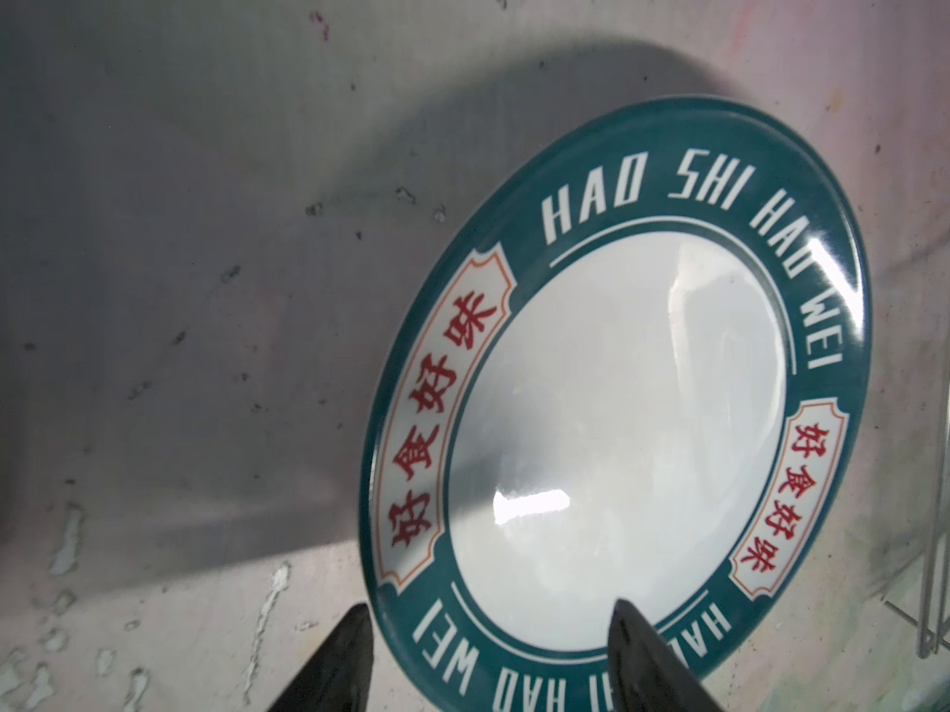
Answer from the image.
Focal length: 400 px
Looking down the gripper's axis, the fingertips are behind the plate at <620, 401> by 5 cm.
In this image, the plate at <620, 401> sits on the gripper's right.
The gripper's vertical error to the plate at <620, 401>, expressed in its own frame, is 3 cm up.
